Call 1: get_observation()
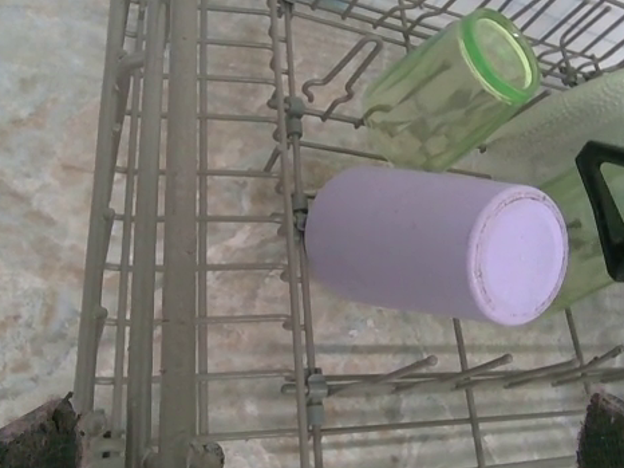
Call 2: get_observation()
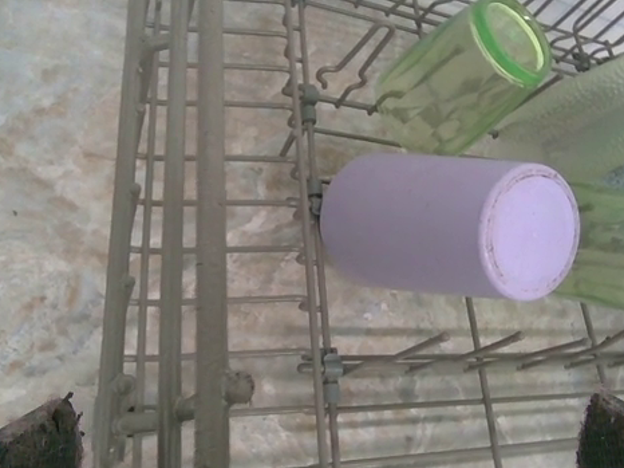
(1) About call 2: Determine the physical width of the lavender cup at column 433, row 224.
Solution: 2.6 inches
